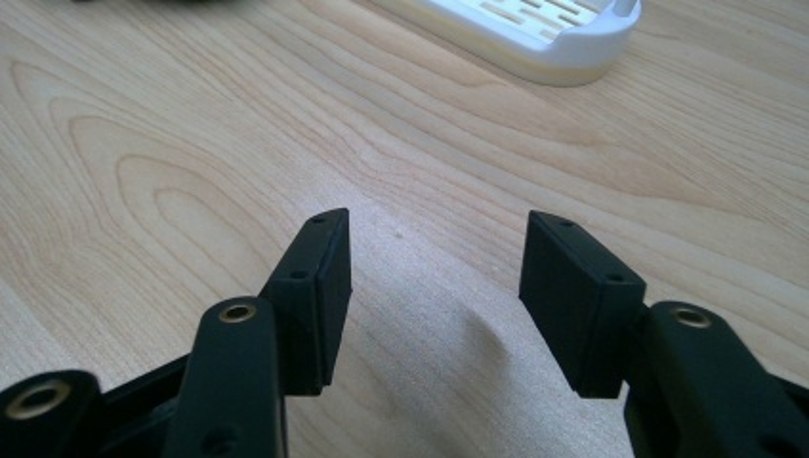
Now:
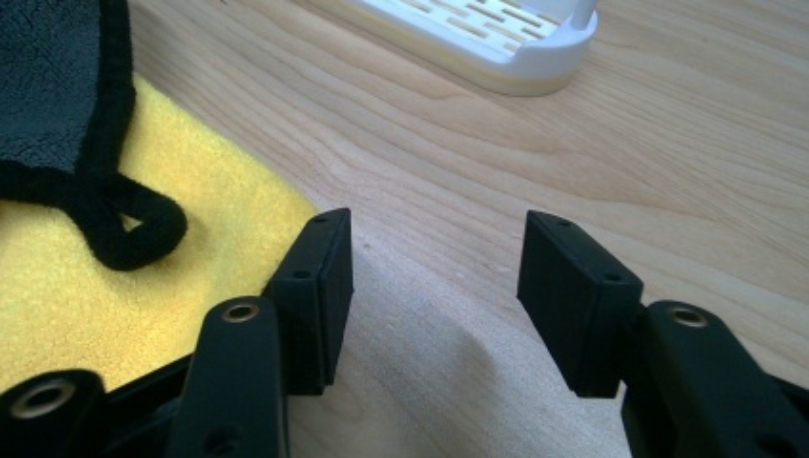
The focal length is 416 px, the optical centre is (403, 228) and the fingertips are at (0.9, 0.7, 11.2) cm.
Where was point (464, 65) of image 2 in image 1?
[498, 52]
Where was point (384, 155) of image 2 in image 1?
[416, 143]
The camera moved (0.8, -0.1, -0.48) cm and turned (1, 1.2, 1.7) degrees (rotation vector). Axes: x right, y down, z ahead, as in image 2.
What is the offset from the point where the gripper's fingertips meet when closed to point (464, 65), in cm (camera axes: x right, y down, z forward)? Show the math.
Match in image 1: (498, 52)
Lens distortion: small
Without the rotation = (498, 52) rotated by (-1, -1.2, -1.7) degrees = (483, 59)
Disparity in x = 483 − 464 = 19 px
Pixels from centre = 483 − 403 = 80 px
Depth = (focal length × move right − pixels from centre × move ahead) ÷ disparity = (416 × 0.8 − 80 × (-0.48)) ÷ 19 = (332.8 − (-38.4)) ÷ 19 = 371.2 ÷ 19 = 19.5 cm
Right of the camera = (x − centre x) × depth ÷ focal length = (464 − 403) × 19.5 ÷ 416 = 2.9 cm
Down from the camera = (y − centre y) × depth ÷ focal length = (65 − 228) × 19.5 ÷ 416 = -7.6 cm
Offset = (right, down, depth) − fingertips = (2.9, -7.6, 19.5) − (0.9, 0.7, 11.2) = (2.0, -8.3, 8.3) cm
Would closing now pinch that exact spot? no
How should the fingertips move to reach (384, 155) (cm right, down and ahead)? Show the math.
Match in image 1: (416, 143)
Lens distortion: small
Without the rotation = (416, 143) rotated by (-1, -1.2, -1.7) degrees = (405, 150)
Disparity in x = 405 − 384 = 21 px
Pixels from centre = 405 − 403 = 2 px
Depth = (focal length × move right − pixels from centre × move ahead) ÷ disparity = (416 × 0.8 − 2 × (-0.48)) ÷ 21 = (332.8 − (-0.96)) ÷ 21 = 333.76 ÷ 21 = 15.9 cm
Right of the camera = (x − centre x) × depth ÷ focal length = (384 − 403) × 15.9 ÷ 416 = -0.7 cm
Down from the camera = (y − centre y) × depth ÷ focal length = (155 − 228) × 15.9 ÷ 416 = -2.8 cm
Offset = (right, down, depth) − fingertips = (-0.7, -2.8, 15.9) − (0.9, 0.7, 11.2) = (-1.6, -3.5, 4.7) cm
Would closing now pinch that exact spot? no
